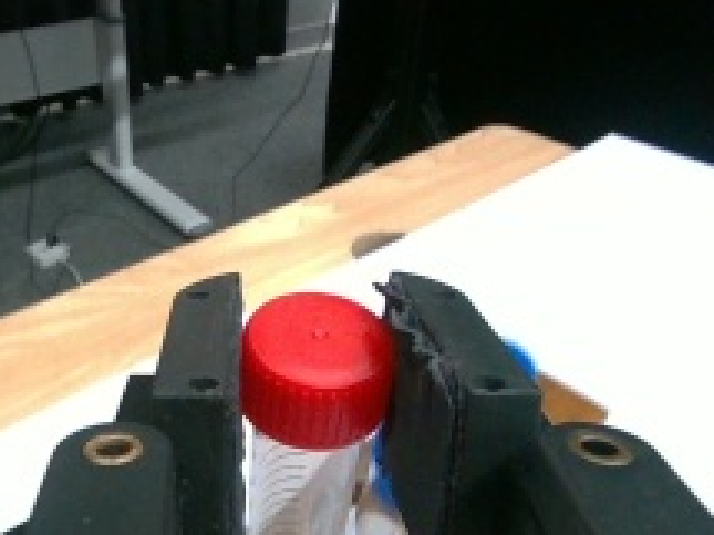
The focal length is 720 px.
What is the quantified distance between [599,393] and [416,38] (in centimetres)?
121.2

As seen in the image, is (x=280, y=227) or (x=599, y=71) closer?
(x=280, y=227)

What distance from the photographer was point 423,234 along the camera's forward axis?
44.5 centimetres

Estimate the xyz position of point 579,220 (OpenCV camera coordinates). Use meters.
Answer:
(0.135, -0.028, 0.478)

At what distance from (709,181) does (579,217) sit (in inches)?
4.96

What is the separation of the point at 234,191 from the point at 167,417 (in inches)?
70.86

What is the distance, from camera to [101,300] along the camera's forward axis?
38.3cm

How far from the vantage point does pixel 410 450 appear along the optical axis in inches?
3.33

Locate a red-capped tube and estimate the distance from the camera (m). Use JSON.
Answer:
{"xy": [313, 360], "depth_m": 0.083}

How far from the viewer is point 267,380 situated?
81mm

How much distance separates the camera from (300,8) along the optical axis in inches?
107.42

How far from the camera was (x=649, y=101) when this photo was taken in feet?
3.787

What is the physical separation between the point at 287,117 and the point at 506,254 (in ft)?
6.330

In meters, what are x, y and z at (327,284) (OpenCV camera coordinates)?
(-0.017, 0.009, 0.386)

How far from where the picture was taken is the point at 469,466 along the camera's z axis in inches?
2.95

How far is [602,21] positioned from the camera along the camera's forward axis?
118.0 centimetres

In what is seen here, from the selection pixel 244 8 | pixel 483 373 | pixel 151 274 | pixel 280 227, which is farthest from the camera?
pixel 244 8

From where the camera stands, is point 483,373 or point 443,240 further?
point 443,240
